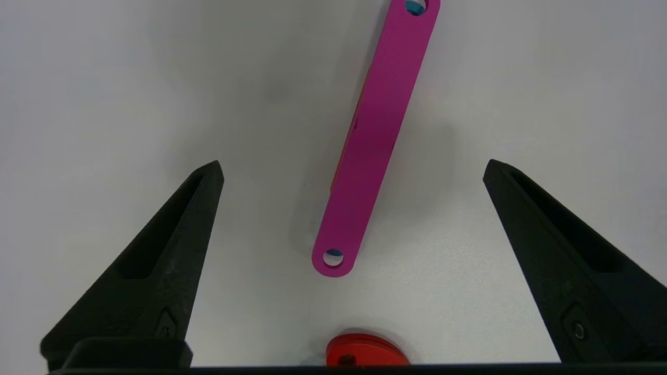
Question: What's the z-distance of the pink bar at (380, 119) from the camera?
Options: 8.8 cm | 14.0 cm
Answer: 14.0 cm

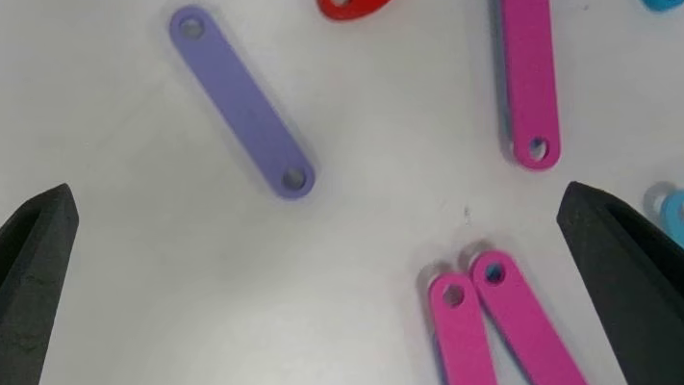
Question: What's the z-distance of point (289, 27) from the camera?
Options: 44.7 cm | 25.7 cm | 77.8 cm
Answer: 25.7 cm

